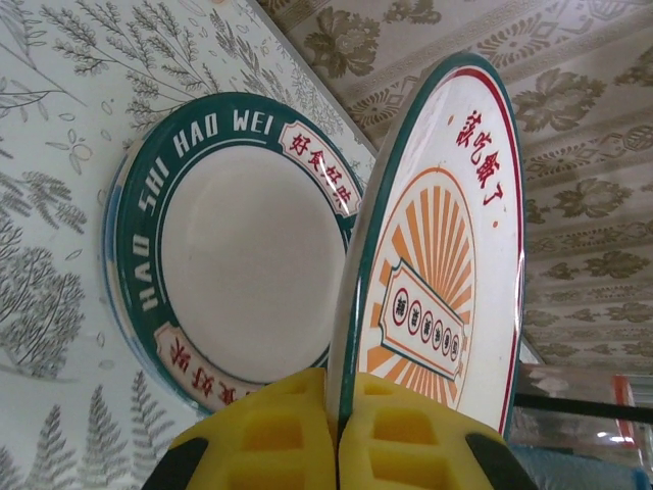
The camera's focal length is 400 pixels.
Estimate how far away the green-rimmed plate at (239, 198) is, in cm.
22.6
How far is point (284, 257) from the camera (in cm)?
25.7
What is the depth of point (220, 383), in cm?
20.4
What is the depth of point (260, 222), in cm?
24.7
